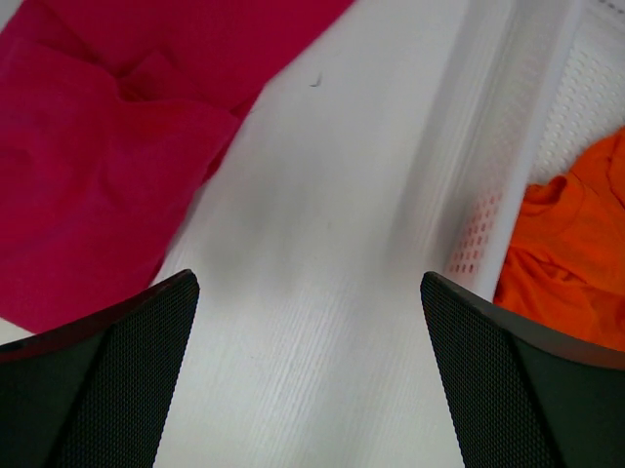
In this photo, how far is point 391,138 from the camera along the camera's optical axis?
0.33m

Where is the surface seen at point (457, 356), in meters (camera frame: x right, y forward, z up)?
(0.044, 0.116, -0.038)

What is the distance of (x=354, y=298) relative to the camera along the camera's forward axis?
31.6 centimetres

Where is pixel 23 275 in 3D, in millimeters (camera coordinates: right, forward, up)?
(-186, 243, -27)

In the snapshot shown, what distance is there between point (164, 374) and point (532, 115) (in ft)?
0.80

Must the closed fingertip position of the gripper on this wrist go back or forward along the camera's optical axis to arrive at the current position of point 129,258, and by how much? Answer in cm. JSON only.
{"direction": "forward", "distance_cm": 10.1}

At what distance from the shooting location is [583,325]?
0.937 ft

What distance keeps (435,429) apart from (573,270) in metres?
0.17

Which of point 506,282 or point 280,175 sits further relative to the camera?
point 280,175

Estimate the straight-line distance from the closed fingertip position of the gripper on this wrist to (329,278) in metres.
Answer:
0.17

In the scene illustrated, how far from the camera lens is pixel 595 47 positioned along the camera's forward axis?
0.36 meters

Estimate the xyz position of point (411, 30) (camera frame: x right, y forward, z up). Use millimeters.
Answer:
(85, 332, 178)

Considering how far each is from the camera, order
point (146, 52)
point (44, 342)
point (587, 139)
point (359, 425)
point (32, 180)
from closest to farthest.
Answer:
point (44, 342) → point (32, 180) → point (146, 52) → point (359, 425) → point (587, 139)

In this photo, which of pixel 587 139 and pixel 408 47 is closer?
pixel 408 47

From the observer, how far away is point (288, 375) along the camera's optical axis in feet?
1.00

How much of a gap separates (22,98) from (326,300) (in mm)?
264

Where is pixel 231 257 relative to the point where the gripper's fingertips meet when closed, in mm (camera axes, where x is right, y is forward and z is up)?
(-61, 149, -1)

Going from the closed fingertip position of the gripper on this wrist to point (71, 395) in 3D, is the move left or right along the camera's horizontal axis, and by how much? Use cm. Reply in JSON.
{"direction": "left", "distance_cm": 4.5}

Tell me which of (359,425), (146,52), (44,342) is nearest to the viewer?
(44,342)

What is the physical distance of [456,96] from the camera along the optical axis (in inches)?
13.33

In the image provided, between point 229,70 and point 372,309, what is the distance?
22.3 cm

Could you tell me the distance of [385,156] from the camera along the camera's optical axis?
32.4 centimetres

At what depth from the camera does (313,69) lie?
314mm

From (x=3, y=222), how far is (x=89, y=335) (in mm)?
219

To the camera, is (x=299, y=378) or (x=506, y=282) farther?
(x=299, y=378)

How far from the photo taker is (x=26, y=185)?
25.5cm
